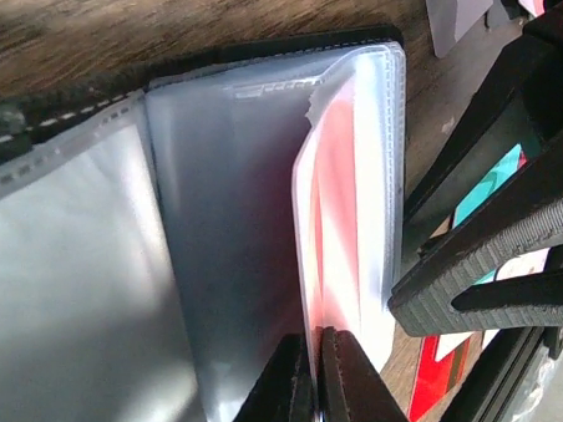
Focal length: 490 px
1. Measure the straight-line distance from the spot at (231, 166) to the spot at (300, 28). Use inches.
1.5
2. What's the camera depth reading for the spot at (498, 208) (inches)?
4.3
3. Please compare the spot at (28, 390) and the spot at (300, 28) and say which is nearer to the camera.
spot at (28, 390)
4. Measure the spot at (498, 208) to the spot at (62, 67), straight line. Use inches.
3.6
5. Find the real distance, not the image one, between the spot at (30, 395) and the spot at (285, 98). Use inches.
2.4
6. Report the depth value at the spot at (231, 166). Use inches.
3.3
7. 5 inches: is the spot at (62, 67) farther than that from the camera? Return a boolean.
false
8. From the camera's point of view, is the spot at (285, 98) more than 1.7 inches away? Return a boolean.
true
